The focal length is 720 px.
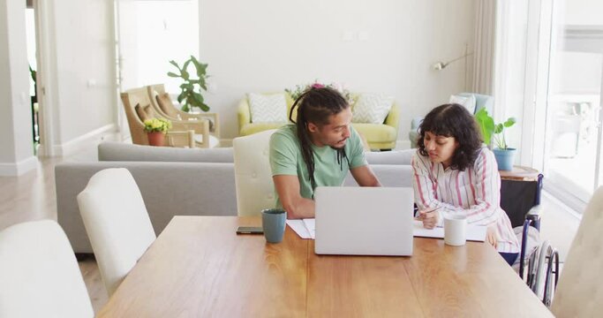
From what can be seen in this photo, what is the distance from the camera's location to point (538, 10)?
23.0 feet

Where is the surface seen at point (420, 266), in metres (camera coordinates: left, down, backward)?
(-0.32, 0.29, -1.95)

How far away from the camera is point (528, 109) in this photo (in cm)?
716

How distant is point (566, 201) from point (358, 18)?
13.1ft

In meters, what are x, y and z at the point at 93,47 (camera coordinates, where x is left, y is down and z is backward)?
(2.91, -1.56, -10.05)

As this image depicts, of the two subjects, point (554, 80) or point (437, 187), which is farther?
point (554, 80)

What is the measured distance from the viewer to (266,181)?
9.78ft

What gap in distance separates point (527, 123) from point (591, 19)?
1513mm

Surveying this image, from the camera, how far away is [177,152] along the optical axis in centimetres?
438

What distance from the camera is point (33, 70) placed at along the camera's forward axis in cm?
909

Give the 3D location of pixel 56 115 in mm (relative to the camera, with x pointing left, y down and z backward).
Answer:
(2936, -525, -8641)

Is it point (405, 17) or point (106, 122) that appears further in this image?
point (106, 122)

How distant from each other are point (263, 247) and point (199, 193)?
7.02 ft

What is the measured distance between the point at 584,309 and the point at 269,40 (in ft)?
25.1

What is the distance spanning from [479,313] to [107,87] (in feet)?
32.8

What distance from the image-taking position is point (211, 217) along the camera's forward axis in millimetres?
2492

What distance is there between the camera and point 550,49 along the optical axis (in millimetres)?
6809

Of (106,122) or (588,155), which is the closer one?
(588,155)

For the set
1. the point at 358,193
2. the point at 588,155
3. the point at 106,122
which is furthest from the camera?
the point at 106,122

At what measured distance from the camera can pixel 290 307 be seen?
1628mm

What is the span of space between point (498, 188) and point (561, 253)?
6.49ft

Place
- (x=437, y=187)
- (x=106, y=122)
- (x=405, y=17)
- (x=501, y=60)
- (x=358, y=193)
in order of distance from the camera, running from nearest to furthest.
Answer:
(x=358, y=193), (x=437, y=187), (x=501, y=60), (x=405, y=17), (x=106, y=122)

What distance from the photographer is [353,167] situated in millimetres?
2887
